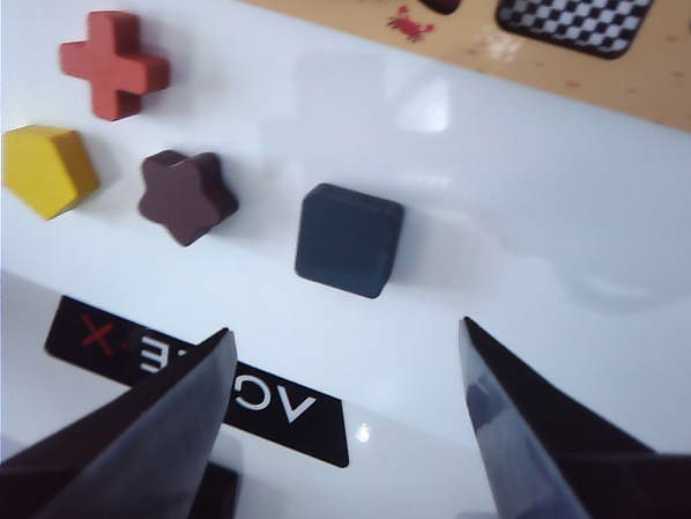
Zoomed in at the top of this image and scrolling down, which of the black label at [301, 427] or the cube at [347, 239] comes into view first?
the cube
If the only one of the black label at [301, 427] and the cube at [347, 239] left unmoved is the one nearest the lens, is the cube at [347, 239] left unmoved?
yes
